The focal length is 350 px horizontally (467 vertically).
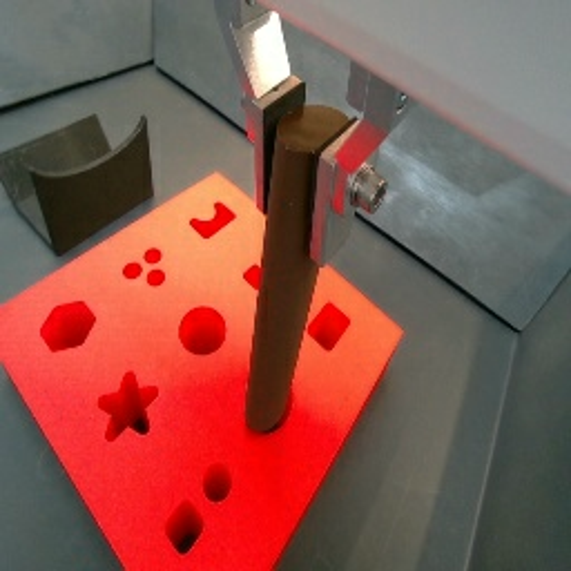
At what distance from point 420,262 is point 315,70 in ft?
0.812

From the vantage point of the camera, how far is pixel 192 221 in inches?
13.09

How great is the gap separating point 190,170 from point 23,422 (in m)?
0.284

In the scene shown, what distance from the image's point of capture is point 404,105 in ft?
0.318

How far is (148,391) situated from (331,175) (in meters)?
0.180

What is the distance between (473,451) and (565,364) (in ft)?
0.308

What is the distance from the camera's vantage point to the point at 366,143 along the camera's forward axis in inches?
4.03

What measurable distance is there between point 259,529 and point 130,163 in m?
0.305

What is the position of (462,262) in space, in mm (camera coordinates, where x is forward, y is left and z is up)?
(407, -216, 23)

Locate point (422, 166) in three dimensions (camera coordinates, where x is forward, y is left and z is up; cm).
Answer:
(43.3, -17.9, 11.4)

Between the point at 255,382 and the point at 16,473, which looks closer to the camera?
the point at 255,382

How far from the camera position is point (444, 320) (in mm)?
379

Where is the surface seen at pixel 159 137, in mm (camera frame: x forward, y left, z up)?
(486, 167, 158)

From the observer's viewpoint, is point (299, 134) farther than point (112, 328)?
No

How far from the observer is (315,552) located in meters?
0.241

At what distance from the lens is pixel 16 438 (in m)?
0.251

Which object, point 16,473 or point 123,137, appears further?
point 123,137

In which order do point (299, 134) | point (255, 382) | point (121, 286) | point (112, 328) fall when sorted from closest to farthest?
1. point (299, 134)
2. point (255, 382)
3. point (112, 328)
4. point (121, 286)

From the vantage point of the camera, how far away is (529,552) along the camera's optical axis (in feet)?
0.718

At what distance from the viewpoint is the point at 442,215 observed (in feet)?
1.377

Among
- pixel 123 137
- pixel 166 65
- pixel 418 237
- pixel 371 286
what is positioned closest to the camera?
pixel 371 286

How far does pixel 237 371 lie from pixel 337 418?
0.075 m

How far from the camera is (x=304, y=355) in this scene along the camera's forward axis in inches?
10.51
